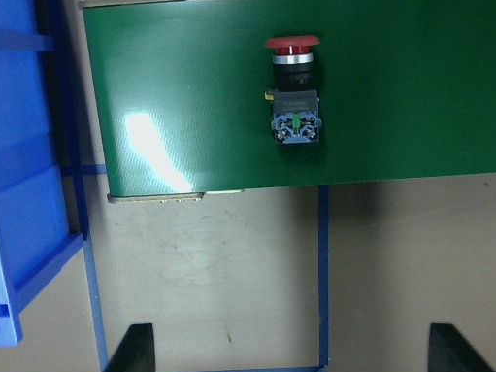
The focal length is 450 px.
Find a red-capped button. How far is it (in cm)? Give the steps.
Location: (287, 45)
Edges: (267, 47), (317, 44)
Size in the image = √((317 − 267)² + (47 − 44)²) = 50 px
True size ≈ 3.9 cm
Distance = focal length × true size ÷ size in the image = 450 × 3.9 ÷ 50 = 35.1 cm
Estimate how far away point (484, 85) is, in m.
0.35
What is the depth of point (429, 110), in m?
0.36
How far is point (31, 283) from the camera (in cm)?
35.3
